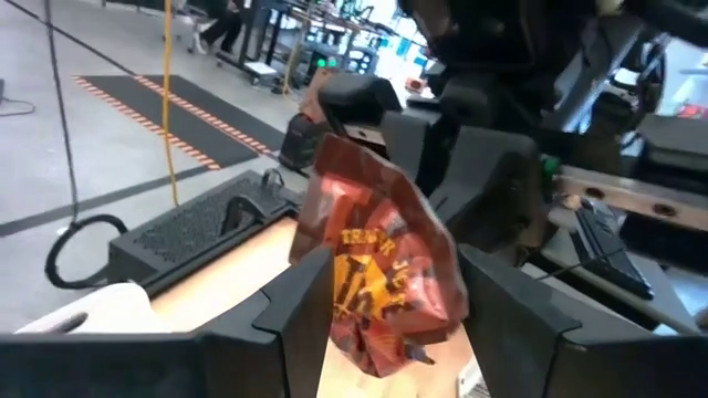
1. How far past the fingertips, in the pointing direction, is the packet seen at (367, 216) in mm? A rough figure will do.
14 millimeters
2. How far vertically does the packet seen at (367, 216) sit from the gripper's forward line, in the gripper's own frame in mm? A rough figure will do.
10 millimeters up
